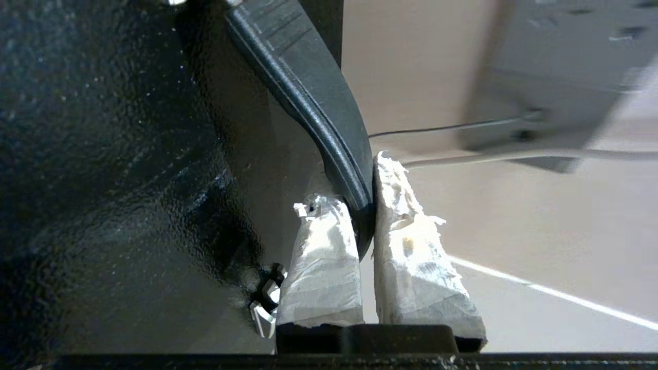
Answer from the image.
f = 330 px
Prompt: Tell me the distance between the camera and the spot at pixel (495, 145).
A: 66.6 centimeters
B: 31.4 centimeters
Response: B: 31.4 centimeters

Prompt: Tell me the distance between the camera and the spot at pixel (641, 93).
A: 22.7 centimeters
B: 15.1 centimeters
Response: A: 22.7 centimeters

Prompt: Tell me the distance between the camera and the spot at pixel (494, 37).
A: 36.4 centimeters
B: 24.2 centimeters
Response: B: 24.2 centimeters

